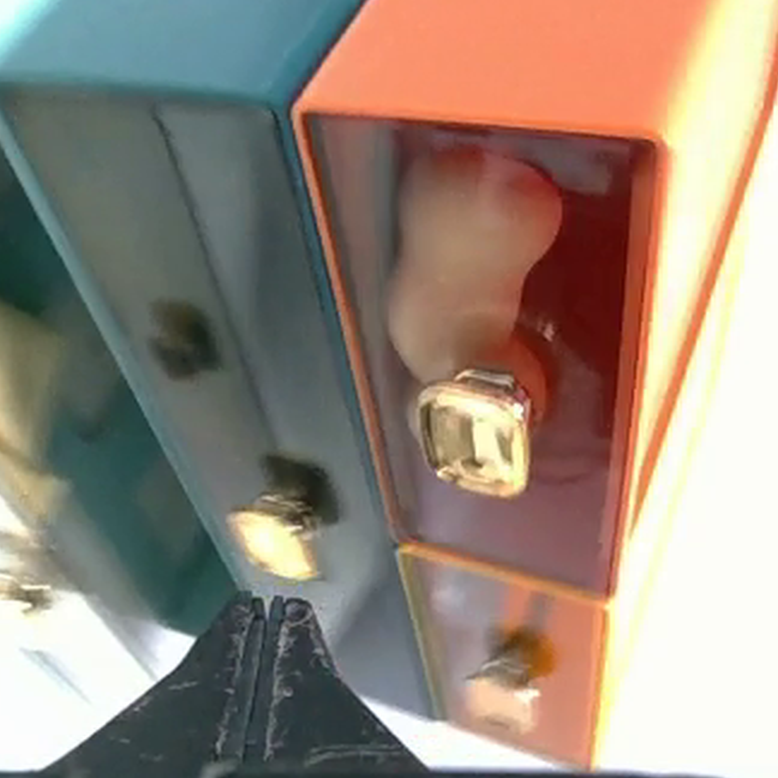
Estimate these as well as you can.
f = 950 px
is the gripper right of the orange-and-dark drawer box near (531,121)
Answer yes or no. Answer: No.
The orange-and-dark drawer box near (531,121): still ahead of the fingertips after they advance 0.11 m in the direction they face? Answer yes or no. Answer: No.
